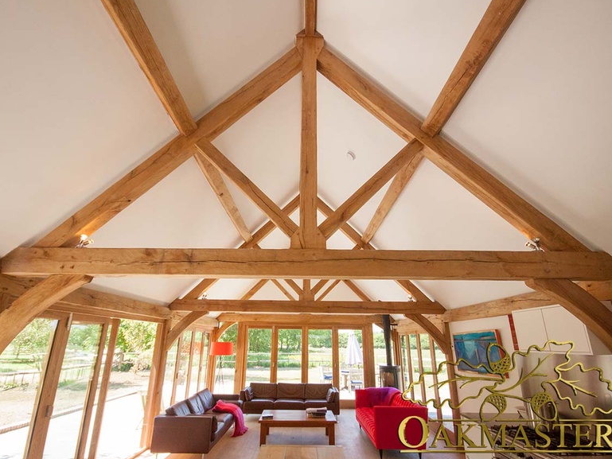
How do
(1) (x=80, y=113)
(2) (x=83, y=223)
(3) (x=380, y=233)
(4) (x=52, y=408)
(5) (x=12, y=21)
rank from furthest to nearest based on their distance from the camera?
(3) (x=380, y=233) → (4) (x=52, y=408) → (2) (x=83, y=223) → (1) (x=80, y=113) → (5) (x=12, y=21)

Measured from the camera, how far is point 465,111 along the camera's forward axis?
3061mm

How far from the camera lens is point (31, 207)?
2.72 meters

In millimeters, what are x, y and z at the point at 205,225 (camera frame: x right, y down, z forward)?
(-1594, -66, 5166)

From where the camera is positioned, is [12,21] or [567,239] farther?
[567,239]

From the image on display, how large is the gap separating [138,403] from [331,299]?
5.60 meters

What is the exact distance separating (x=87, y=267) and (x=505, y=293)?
5.31m

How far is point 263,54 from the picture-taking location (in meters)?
3.54

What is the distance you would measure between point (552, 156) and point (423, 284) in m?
4.36

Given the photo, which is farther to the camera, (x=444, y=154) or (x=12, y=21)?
(x=444, y=154)

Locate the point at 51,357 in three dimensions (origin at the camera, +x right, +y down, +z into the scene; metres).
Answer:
(-2.99, 1.50, 3.82)

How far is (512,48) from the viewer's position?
2.47 metres

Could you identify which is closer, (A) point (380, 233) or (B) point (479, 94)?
(B) point (479, 94)

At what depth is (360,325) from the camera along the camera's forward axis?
1020 cm

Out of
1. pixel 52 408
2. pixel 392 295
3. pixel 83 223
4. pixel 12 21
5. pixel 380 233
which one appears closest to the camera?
pixel 12 21

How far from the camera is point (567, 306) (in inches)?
122

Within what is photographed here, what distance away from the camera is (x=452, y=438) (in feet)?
21.3

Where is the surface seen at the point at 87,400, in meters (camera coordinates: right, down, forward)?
(-3.01, 2.36, 4.49)

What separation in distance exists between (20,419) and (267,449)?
2805mm

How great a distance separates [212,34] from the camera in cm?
297

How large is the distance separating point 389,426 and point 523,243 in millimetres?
3786

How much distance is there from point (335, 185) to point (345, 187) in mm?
273

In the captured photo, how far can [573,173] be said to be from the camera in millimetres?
2668
